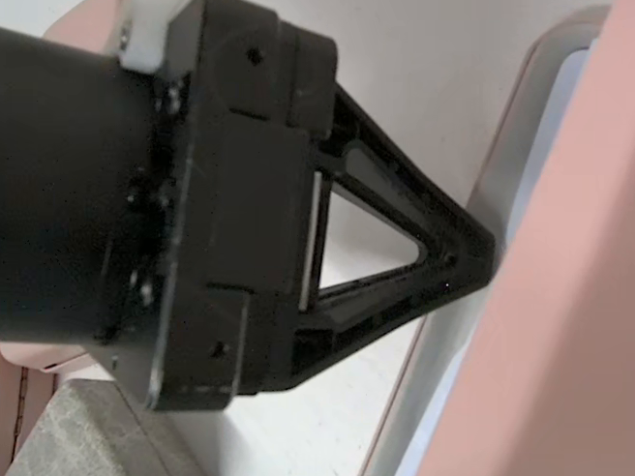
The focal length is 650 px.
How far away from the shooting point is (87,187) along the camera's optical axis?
0.12 meters

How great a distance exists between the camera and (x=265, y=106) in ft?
0.38

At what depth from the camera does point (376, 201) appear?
0.16 metres

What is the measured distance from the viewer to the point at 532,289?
0.09m

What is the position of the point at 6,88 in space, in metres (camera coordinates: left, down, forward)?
(0.051, -0.024, 0.118)

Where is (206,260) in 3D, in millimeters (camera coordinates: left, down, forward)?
(17, 3, 110)

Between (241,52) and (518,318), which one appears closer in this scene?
(518,318)

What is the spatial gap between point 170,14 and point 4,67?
0.03m

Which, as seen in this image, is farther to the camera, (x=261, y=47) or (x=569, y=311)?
(x=261, y=47)

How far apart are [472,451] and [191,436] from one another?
0.18m

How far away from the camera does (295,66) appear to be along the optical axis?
0.392ft

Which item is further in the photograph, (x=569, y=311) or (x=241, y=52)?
(x=241, y=52)

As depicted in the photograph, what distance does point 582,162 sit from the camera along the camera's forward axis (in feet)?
0.31

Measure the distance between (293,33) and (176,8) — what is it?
0.083 feet

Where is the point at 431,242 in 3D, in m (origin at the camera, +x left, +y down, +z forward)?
(-0.032, 0.001, 0.173)

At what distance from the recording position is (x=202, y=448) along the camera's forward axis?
9.74 inches

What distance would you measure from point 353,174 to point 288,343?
4.5 centimetres

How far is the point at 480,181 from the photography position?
0.657 feet

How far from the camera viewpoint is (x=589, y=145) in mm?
93

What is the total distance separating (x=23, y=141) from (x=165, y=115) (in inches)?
0.91
